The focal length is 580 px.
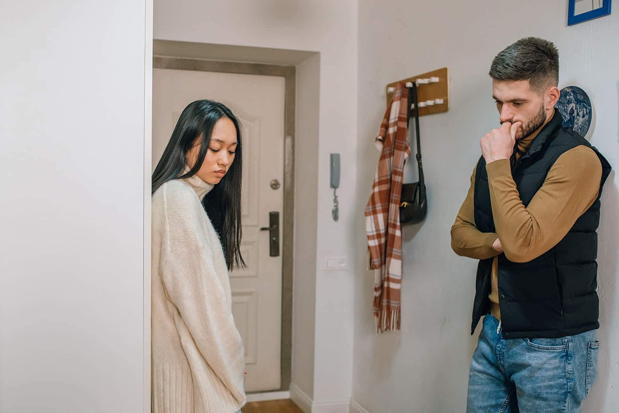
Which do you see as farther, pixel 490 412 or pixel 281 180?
pixel 281 180

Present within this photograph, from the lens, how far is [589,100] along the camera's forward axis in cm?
173

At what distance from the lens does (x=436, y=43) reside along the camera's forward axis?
251cm

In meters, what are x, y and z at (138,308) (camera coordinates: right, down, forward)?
(-0.40, 0.24, 1.36)

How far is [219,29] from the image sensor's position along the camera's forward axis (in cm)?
300

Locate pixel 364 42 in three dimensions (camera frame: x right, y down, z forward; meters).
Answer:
(0.30, -0.90, 3.17)

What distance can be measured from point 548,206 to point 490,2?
40.9 inches

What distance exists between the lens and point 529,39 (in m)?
1.59

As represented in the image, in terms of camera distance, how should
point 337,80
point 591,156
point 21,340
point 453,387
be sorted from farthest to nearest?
point 337,80, point 453,387, point 591,156, point 21,340

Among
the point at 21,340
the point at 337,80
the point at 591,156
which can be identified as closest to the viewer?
the point at 21,340

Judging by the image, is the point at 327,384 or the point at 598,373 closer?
the point at 598,373

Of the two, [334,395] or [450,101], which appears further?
[334,395]

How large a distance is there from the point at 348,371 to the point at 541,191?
2080 mm

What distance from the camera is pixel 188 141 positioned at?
141 centimetres

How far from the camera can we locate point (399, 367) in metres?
2.78

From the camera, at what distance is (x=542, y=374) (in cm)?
156

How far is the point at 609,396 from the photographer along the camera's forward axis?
65.5 inches

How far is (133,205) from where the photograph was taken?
4.39 feet

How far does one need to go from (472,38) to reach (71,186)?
1655mm

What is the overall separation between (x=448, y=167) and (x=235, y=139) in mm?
1256

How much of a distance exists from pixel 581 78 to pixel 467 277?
0.89 m

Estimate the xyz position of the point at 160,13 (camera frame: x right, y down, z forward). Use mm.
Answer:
(-754, -976, 2922)

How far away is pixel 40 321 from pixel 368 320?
2080mm
